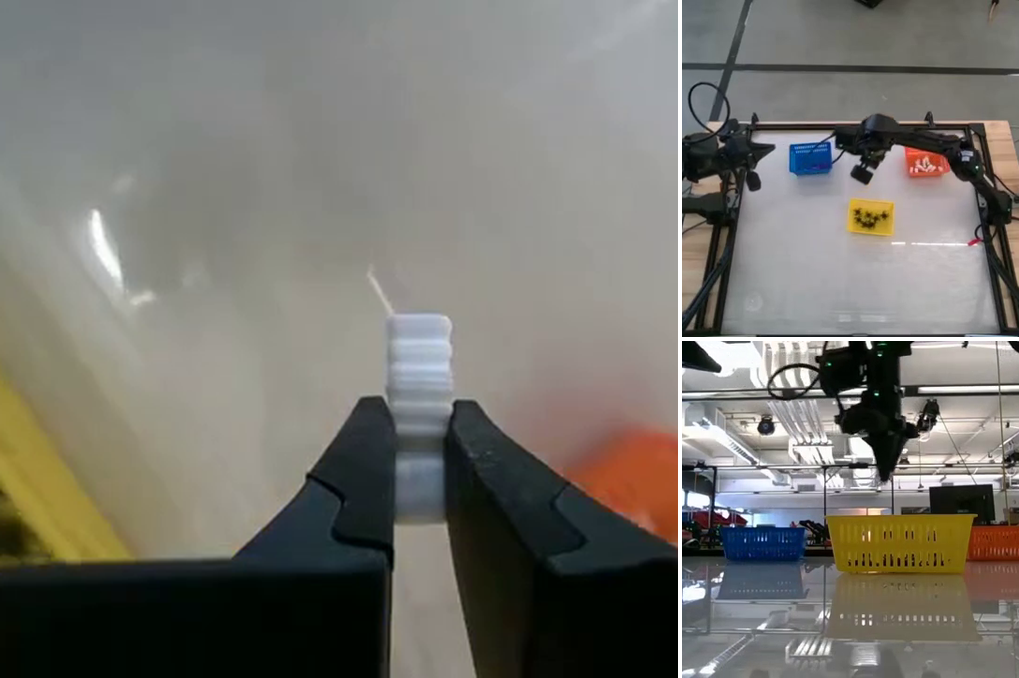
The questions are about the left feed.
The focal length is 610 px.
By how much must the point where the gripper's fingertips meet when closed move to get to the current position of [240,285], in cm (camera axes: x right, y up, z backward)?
(-5.5, 3.8, -12.8)

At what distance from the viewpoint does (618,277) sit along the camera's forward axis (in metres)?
0.263

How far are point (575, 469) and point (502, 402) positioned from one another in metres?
0.054

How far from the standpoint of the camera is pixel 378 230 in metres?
0.240

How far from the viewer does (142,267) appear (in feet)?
0.752

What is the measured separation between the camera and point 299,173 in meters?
0.229

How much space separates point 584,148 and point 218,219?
151 mm

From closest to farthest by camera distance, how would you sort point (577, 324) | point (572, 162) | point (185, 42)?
point (185, 42), point (572, 162), point (577, 324)

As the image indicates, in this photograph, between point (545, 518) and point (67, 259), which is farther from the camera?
point (67, 259)

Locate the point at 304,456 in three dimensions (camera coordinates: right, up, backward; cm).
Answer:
(-1.4, -4.9, -25.9)

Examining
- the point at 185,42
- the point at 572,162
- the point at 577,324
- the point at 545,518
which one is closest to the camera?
the point at 545,518

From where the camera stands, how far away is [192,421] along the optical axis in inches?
9.73

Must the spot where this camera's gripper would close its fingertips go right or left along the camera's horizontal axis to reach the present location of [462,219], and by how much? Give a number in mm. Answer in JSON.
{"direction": "right", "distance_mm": 32}

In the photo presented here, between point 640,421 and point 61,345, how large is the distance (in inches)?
10.05

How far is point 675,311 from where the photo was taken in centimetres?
27.3

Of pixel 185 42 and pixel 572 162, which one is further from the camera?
pixel 572 162

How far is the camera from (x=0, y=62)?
0.206 m

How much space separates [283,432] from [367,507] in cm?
18.9

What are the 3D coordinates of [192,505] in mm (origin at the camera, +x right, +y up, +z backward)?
(-59, -69, -256)

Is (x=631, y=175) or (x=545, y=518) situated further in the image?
(x=631, y=175)

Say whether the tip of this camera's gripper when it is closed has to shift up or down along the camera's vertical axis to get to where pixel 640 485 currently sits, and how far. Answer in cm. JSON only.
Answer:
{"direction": "down", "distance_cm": 4.3}

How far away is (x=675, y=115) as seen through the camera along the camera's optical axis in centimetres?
24.8

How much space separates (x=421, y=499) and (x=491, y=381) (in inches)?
7.04

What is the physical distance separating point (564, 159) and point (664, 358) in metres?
0.108

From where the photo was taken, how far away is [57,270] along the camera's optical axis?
0.225 metres

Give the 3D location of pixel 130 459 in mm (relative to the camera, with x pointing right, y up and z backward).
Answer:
(-81, -48, -247)

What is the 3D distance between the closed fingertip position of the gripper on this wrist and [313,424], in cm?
15.1
